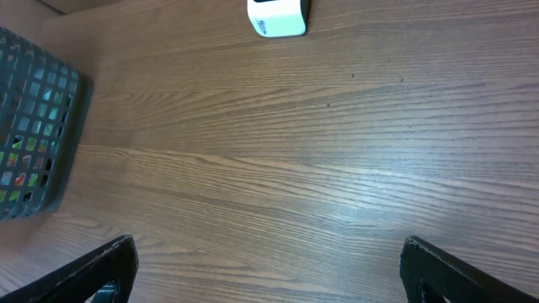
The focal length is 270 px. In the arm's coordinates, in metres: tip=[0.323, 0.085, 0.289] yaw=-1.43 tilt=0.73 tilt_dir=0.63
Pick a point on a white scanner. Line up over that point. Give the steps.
White scanner: at (278, 16)
Going straight down, the gripper lands at: (355, 218)
Offset right in the image ≈ -0.092 m
Offset up in the image ≈ 0.303 m
Image right, in the arm's axes = (cos(yaw), sin(yaw)) = (cos(-1.43), sin(-1.43)) = (0.140, -0.990)
Image up, in the arm's axes = (-sin(yaw), cos(yaw)) = (0.990, 0.140)
Move = offset right · image right + offset up · image up = -0.092 · (0.140, -0.990) + 0.303 · (0.990, 0.140) = (0.287, 0.134) m
Target = tip + move = (0.323, 0.085) + (0.287, 0.134) = (0.610, 0.219) m
Distance to move = √(0.287² + 0.134²) = 0.317 m
Lined up to begin with (within 0.02 m)? 0.317 ≥ 0.02, so no
